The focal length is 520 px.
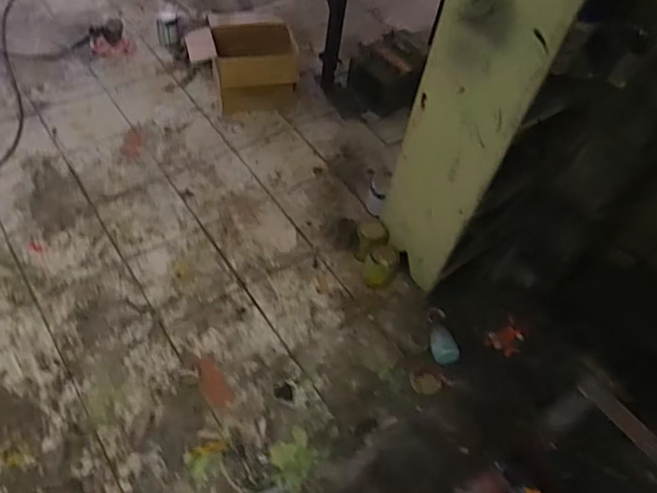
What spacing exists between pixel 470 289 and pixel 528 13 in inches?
40.19

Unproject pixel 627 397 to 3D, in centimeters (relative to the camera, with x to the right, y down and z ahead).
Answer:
(96.8, 49.3, 169.0)

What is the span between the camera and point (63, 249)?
6.250 ft

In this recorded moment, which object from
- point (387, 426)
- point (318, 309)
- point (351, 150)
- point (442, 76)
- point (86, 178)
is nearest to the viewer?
point (442, 76)

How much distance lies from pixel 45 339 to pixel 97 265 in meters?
0.323

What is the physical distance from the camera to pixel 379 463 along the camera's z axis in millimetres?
1511

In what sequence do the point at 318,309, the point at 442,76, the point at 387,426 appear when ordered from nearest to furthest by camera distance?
the point at 442,76 → the point at 387,426 → the point at 318,309

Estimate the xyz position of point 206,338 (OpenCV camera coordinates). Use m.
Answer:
(-0.415, 0.313, 1.730)

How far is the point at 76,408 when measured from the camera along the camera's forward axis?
5.043 ft

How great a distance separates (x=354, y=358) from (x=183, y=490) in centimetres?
67.2

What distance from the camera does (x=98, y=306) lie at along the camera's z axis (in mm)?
1756

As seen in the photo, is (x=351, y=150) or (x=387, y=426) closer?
(x=387, y=426)

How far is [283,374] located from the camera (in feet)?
5.457

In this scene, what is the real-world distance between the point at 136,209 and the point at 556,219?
1.548 m

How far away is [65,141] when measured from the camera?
2309 millimetres

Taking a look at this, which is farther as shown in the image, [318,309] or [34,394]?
[318,309]

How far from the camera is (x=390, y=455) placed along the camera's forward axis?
1.529m

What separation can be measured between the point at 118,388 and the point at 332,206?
1110 millimetres

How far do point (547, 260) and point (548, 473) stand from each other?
67.9cm

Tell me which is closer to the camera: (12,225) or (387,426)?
(387,426)

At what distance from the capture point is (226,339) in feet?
5.679

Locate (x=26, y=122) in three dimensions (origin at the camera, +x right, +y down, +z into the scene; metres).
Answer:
(-1.392, -0.569, 2.359)

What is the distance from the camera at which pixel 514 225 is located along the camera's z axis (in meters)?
1.794
